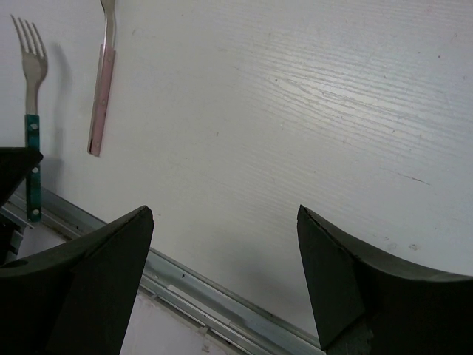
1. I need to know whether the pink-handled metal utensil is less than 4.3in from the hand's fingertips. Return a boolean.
False
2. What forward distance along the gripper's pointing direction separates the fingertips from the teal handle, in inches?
The teal handle lies ahead of the gripper tips, along the gripper axis, by 5.7in.
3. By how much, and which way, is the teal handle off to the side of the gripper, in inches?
Compared with the fingertips, the teal handle sits off to the side by 7.8in left.
